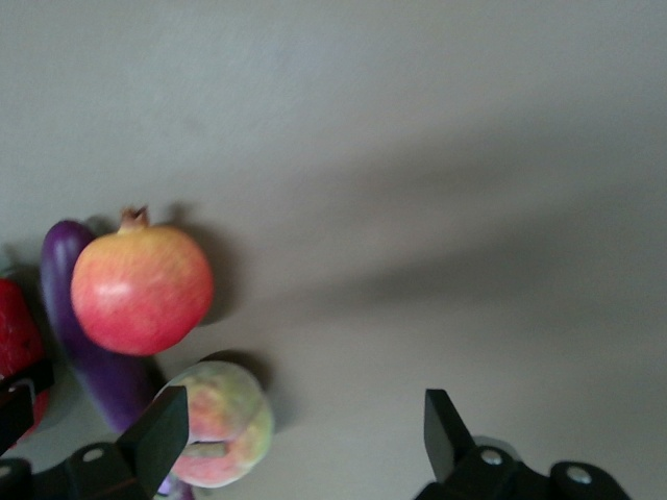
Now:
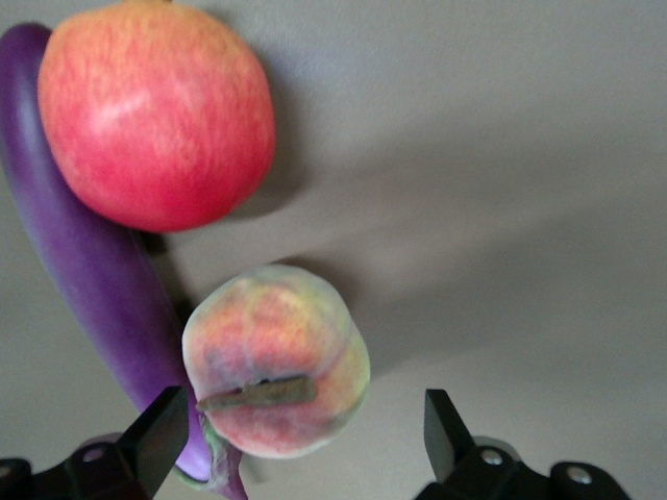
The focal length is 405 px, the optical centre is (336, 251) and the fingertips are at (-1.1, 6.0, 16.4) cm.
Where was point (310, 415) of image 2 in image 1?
[223, 464]
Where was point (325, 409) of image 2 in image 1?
[233, 461]
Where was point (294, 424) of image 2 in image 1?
[214, 469]
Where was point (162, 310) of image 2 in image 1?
[140, 384]
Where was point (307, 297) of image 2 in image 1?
[226, 393]
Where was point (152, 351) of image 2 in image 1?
[133, 411]
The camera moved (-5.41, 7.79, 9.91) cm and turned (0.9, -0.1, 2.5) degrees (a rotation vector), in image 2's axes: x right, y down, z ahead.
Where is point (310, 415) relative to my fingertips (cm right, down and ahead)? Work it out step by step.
In image 1: (223, 464)
Lens distortion: small
Corrected for the turn = (223, 464) rotated by (-0.9, 0.1, -2.5) degrees = (232, 477)
Disparity in x = 232 - 310 = -78 px
Pixels from centre = 232 - 336 = -104 px
Depth = (focal length * move right - pixels from centre * move ahead) / disparity = (405 * (-5.41) - (-104) * 9.91) / (-78) = (-2191.05 - (-1030.64)) / (-78) = -1160.41 / (-78) = 14.9 cm
Right of the camera = (x - centre x) * depth / focal length = (310 - 336) * 14.9 / 405 = -1.0 cm
Down from the camera = (y - centre y) * depth / focal length = (415 - 251) * 14.9 / 405 = 6.0 cm
Offset = (right, down, depth) - fingertips = (-1.0, 6.0, 14.9) - (-1.1, 6.0, 16.4) = (0.1, 0.0, -1.5) cm
Between the fingers? yes
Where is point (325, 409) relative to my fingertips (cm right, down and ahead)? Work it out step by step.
In image 1: (233, 461)
Lens distortion: small
Corrected for the turn = (233, 461) rotated by (-0.9, 0.1, -2.5) degrees = (242, 473)
Disparity in x = 242 - 325 = -83 px
Pixels from centre = 242 - 336 = -94 px
Depth = (focal length * move right - pixels from centre * move ahead) / disparity = (405 * (-5.41) - (-94) * 9.91) / (-83) = (-2191.05 - (-931.54)) / (-83) = -1259.51 / (-83) = 15.2 cm
Right of the camera = (x - centre x) * depth / focal length = (325 - 336) * 15.2 / 405 = -0.4 cm
Down from the camera = (y - centre y) * depth / focal length = (409 - 251) * 15.2 / 405 = 5.9 cm
Offset = (right, down, depth) - fingertips = (-0.4, 5.9, 15.2) - (-1.1, 6.0, 16.4) = (0.7, -0.1, -1.2) cm
Between the fingers? yes
